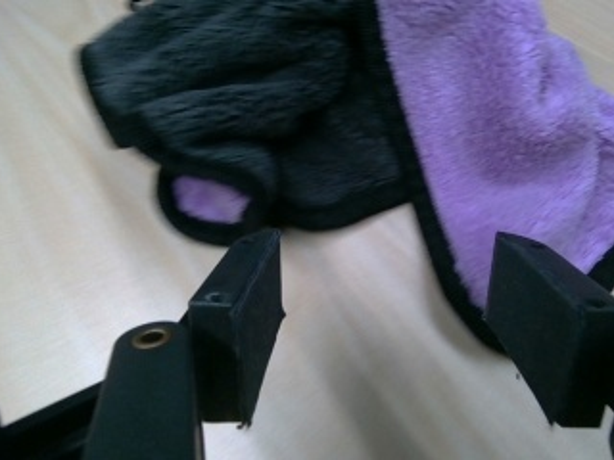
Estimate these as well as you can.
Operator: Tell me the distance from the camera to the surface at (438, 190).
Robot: Looks like 14.5 cm.
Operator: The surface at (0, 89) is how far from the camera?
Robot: Looks like 22.0 cm.
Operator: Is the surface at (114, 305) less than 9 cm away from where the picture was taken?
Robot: no
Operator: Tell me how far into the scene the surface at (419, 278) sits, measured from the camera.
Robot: It's about 14.1 cm away.
